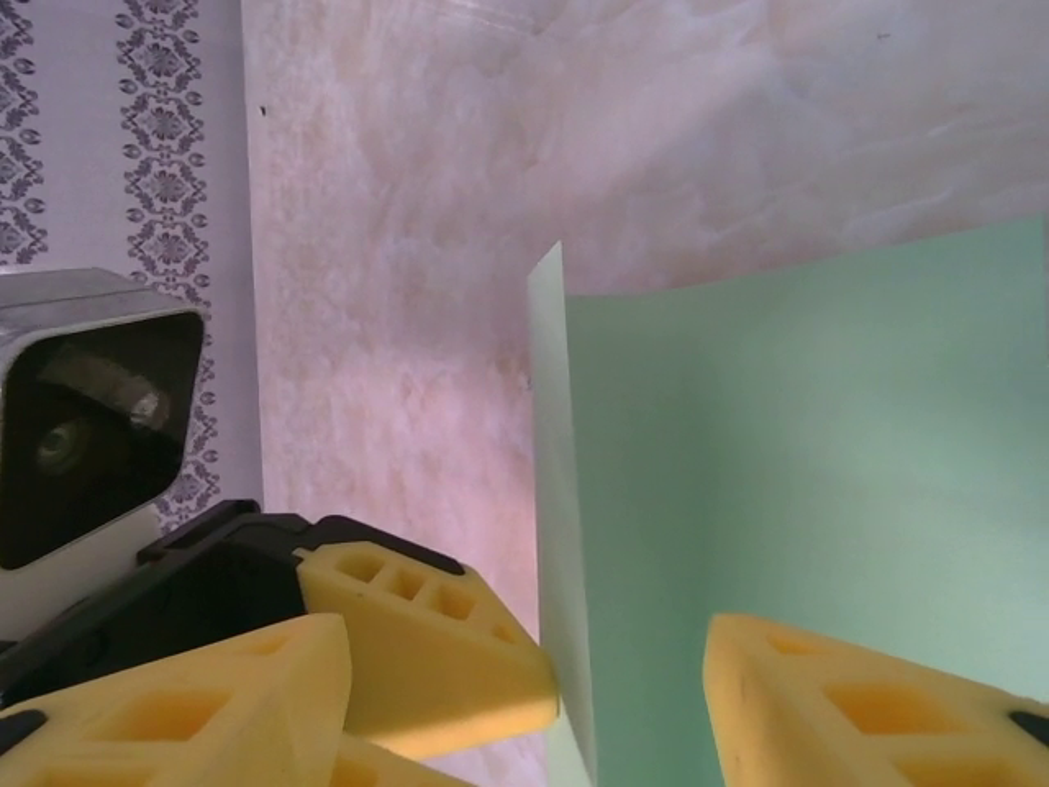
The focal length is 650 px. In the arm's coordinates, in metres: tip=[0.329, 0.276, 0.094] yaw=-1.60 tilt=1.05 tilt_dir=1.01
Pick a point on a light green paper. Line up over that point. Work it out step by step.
Light green paper: pixel (810, 446)
Spot straight below the gripper: (845, 561)
Offset right in the image ~ -0.008 m
Offset up in the image ~ 0.025 m
Image right, in the arm's axes = (cos(yaw), sin(yaw)) = (cos(-1.60), sin(-1.60)) = (-0.029, -1.000)
Image up, in the arm's axes = (-sin(yaw), cos(yaw)) = (1.000, -0.029)
Move = offset right * image right + offset up * image up = -0.008 * (-0.029, -1.000) + 0.025 * (1.000, -0.029) = (0.025, 0.007) m
Goal = tip + move = (0.329, 0.276) + (0.025, 0.007) = (0.354, 0.283) m
Distance to move = sqrt(0.025**2 + 0.007**2) = 0.026 m
Lined up to begin with (within 0.02 m)? 0.026 >= 0.02, so no
